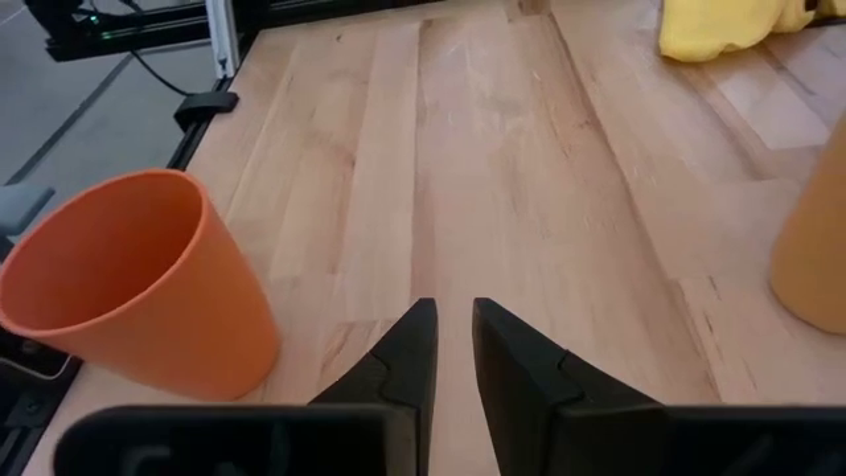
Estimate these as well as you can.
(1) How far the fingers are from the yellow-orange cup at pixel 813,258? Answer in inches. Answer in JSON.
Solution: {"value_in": 6.6}
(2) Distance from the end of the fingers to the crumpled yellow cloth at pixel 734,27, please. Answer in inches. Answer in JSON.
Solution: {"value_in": 15.0}
